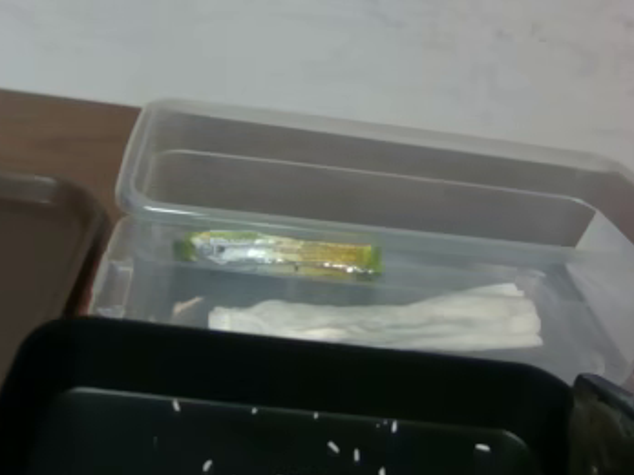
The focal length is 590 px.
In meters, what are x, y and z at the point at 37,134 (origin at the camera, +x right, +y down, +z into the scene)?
(-0.243, -0.090, 0.492)

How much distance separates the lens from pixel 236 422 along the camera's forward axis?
296 mm

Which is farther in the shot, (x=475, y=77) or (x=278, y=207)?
(x=475, y=77)

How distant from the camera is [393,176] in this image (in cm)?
38.9

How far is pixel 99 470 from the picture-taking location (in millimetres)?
259

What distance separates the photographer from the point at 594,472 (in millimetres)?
93

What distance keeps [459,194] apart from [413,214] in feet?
0.11

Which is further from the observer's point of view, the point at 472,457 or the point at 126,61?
the point at 126,61

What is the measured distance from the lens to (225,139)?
355mm

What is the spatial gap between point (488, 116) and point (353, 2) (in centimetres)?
18.7

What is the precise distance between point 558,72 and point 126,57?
16.80 inches

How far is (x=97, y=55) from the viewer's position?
54.8 cm

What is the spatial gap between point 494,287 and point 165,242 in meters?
0.20

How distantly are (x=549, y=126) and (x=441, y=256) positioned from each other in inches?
14.43

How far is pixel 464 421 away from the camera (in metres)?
0.33

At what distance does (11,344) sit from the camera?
303 millimetres

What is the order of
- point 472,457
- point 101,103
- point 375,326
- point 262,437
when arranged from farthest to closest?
1. point 101,103
2. point 375,326
3. point 472,457
4. point 262,437

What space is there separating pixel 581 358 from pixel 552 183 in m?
0.11

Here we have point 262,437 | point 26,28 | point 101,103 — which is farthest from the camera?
point 101,103

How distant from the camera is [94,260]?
0.37 meters

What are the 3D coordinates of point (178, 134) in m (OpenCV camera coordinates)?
(-0.083, -0.062, 0.348)

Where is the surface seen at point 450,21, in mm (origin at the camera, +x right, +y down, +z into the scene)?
(126, -206, 565)

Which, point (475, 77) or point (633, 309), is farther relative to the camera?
point (475, 77)
